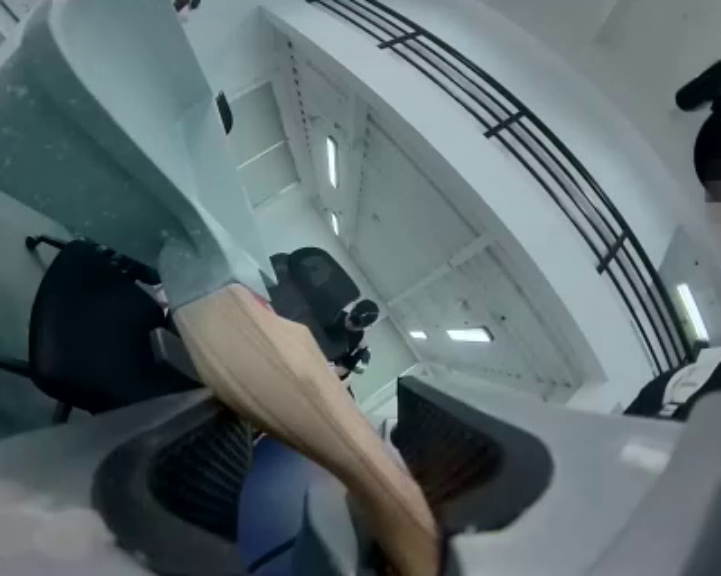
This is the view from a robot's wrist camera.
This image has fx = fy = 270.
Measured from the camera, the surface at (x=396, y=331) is six hundred ninety centimetres away.
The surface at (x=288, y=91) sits three hundred fifty-eight centimetres from the camera.
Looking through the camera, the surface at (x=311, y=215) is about six hundred seven centimetres away.
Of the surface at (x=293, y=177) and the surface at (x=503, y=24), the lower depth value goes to the surface at (x=503, y=24).
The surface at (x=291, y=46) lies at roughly two hundred seventy-seven centimetres from the camera.
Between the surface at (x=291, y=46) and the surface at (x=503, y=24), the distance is two hundred eighty-nine centimetres.
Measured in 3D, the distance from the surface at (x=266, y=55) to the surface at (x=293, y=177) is three hundred sixteen centimetres.
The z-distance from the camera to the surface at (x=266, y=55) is two hundred seventy-nine centimetres.
